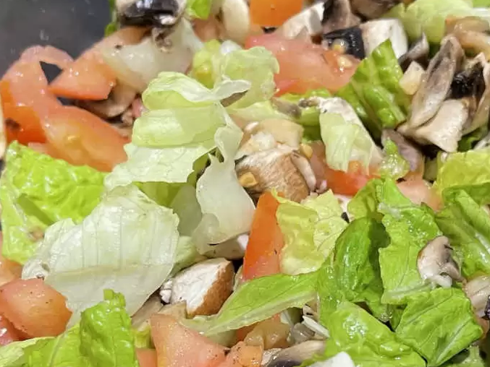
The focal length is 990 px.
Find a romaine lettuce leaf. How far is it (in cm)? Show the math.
Location: (258, 303)
Endpoints: (191, 328), (316, 279)
Size in pixels = sqrt((316 - 191)**2 + (328 - 279)**2) = 134 px
True size ~ 3.5 cm
Depth = focal length * true size / size in pixels = 990 * 3.5 / 134 = 25.9 cm
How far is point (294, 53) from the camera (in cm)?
34.0
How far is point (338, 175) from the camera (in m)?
0.307
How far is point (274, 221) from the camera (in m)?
0.283
